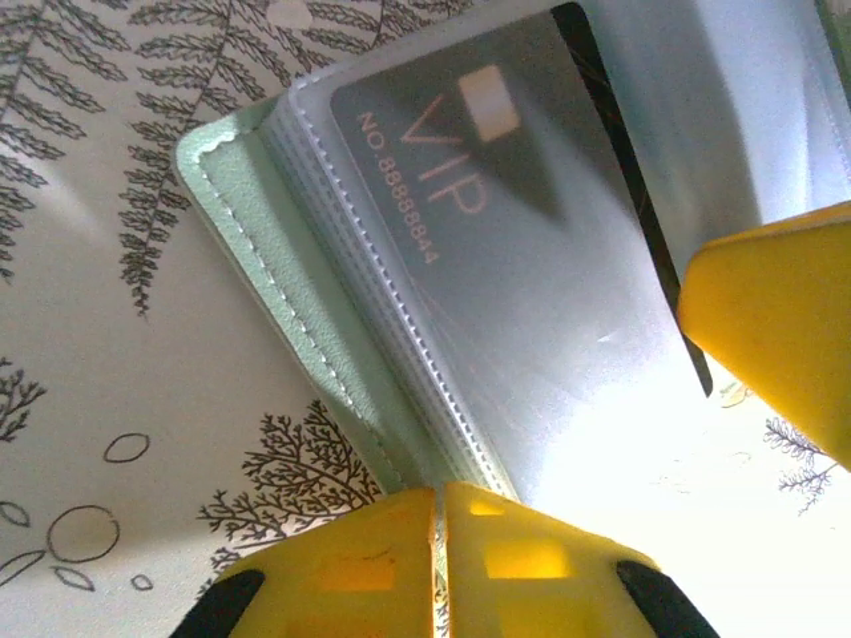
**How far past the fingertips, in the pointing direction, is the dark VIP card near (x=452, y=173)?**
1.7 cm

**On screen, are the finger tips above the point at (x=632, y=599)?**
yes

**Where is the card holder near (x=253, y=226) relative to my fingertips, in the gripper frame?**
2.9 cm left, 5.0 cm up, 0.8 cm forward

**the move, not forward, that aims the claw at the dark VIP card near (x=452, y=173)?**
0.2 cm right, 5.6 cm up

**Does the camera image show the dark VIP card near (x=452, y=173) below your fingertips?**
no

